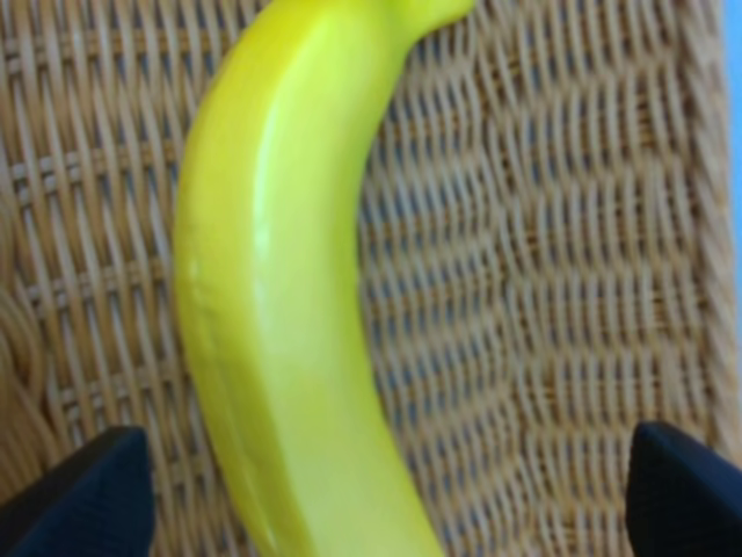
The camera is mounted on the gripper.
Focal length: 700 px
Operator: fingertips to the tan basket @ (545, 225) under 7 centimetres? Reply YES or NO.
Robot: NO
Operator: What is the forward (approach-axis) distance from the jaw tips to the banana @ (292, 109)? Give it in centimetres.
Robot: 3.4 centimetres
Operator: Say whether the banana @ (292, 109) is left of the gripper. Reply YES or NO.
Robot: YES
